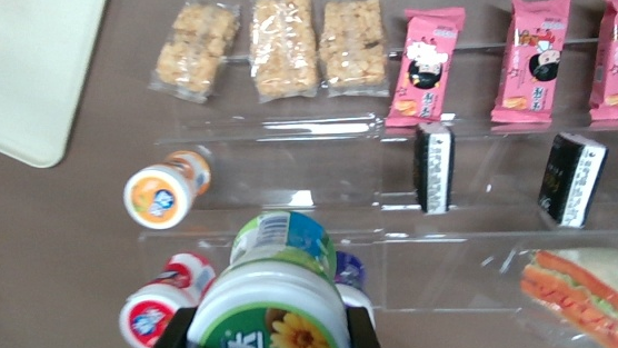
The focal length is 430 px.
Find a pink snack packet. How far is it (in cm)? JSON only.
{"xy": [432, 31], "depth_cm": 41.3}
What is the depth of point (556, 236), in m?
0.371
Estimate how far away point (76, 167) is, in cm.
55.2
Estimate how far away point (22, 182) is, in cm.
56.5
